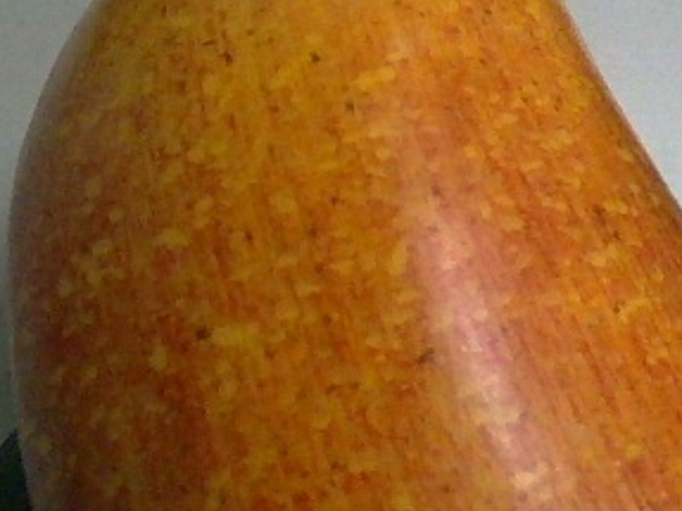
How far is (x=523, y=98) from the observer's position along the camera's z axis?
0.217ft

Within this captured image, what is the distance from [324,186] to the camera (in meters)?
0.06

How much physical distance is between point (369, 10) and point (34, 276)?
30 mm

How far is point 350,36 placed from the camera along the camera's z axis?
6.4cm

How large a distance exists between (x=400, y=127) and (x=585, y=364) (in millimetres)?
19

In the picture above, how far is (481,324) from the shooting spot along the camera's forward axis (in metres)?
0.06

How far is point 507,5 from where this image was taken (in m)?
0.07

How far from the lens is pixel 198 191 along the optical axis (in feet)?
0.20

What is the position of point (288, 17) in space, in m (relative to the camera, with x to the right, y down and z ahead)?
(-0.004, -0.016, 0.064)

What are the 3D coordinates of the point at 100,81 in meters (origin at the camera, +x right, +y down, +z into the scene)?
(-0.017, -0.012, 0.067)

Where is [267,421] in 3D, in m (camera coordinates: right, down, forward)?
(-0.004, 0.010, 0.057)

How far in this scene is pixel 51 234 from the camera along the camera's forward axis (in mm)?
66

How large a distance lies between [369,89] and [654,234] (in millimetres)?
23

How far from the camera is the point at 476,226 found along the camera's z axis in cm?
6.0

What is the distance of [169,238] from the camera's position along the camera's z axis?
60 mm
